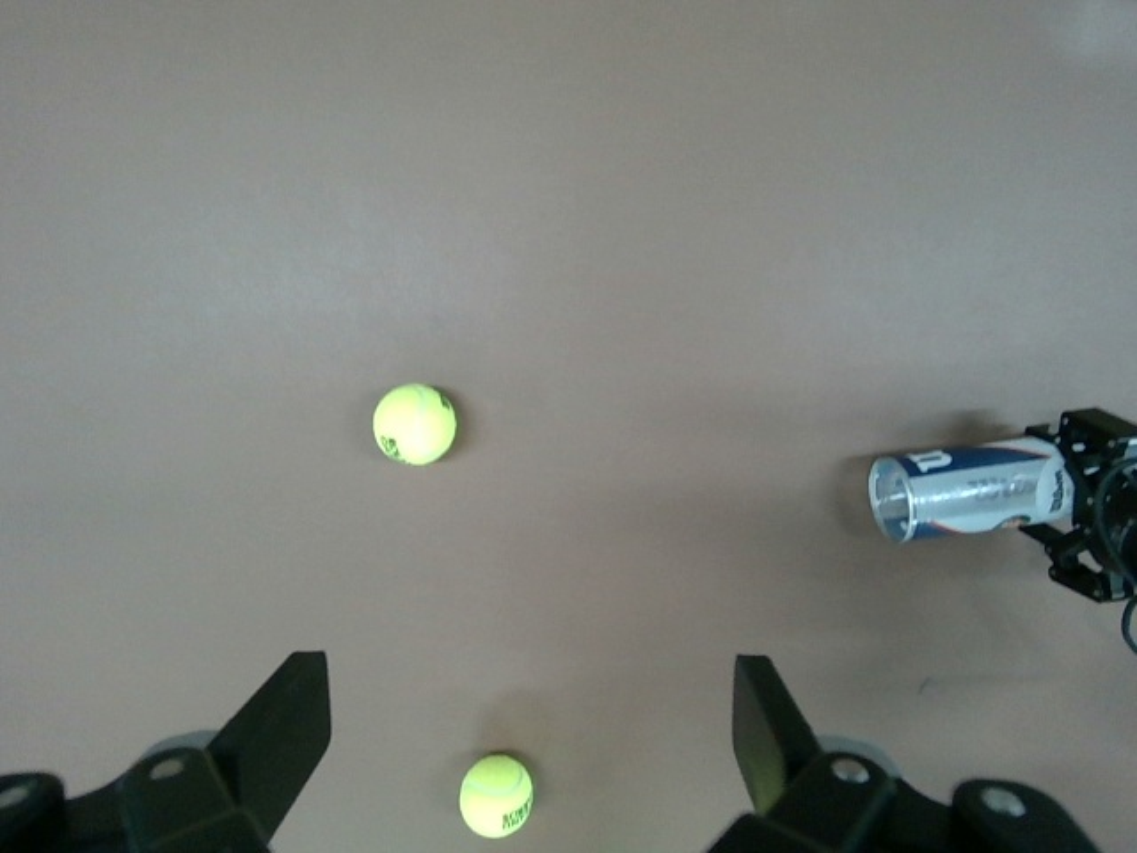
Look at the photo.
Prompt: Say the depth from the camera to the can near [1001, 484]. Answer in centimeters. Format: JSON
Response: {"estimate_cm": 55.1}

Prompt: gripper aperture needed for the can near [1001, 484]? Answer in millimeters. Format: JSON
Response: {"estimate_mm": 70}

